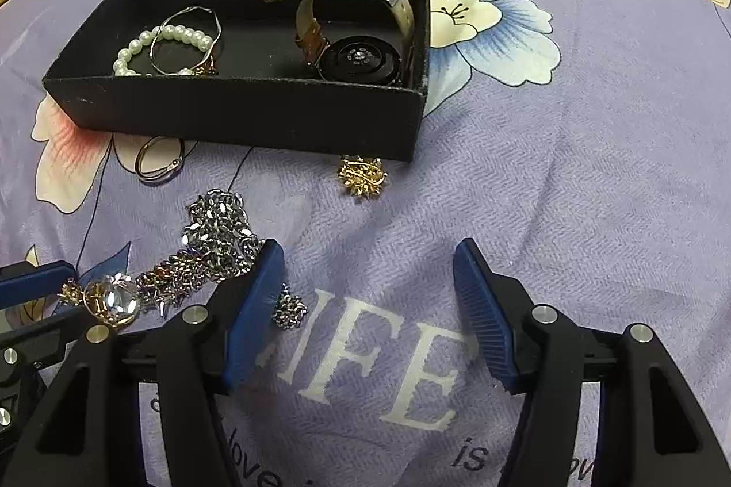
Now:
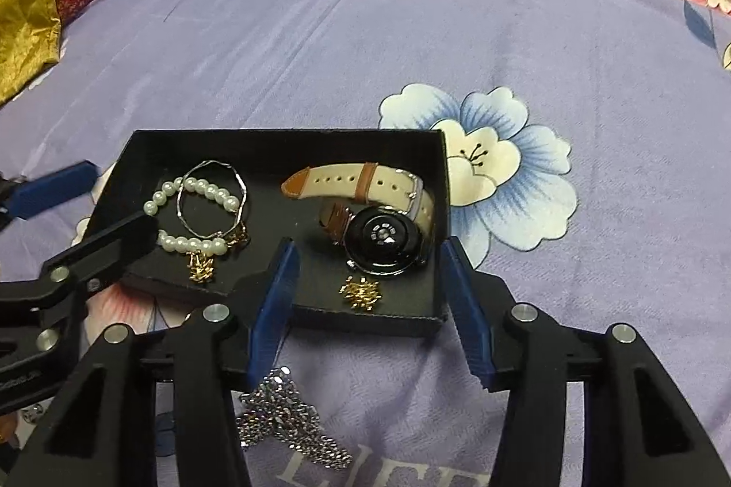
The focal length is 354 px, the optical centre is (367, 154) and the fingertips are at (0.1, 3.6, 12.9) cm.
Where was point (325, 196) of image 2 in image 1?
out of view
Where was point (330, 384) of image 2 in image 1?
[288, 211]
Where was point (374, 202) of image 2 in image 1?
out of view
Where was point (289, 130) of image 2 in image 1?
out of view
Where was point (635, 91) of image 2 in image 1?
out of view
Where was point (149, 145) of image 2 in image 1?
out of view
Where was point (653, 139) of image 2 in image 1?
[634, 28]
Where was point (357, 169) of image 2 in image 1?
out of view
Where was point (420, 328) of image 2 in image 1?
[397, 127]
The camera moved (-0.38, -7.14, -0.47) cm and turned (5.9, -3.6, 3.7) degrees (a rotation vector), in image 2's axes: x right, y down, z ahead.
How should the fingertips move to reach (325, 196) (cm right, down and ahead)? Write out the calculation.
Match in image 1: out of view, so can't triangulate
Depth ~ 14.6 cm
Right of the camera = (x - centre x) * depth / focal length = (325 - 367) * 14.6 / 354 = -1.7 cm
Down from the camera = (y - centre y) * depth / focal length = (196 - 154) * 14.6 / 354 = 1.7 cm
From the fingertips = (right, down, depth) - fingertips = (-1.7, 1.7, 14.6) - (0.1, 3.6, 12.9) = (-1.8, -1.9, 1.7) cm
Between the fingers? no
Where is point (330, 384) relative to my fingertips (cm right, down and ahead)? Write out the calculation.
Match in image 1: (288, 211)
Lens distortion: too large to triangulate
Depth ~ 14.4 cm
Right of the camera ~ -1.8 cm
Down from the camera ~ 11.1 cm
From the fingertips = (right, down, depth) - fingertips = (-1.8, 11.1, 14.4) - (0.1, 3.6, 12.9) = (-1.9, 7.5, 1.5) cm
Between the fingers? no
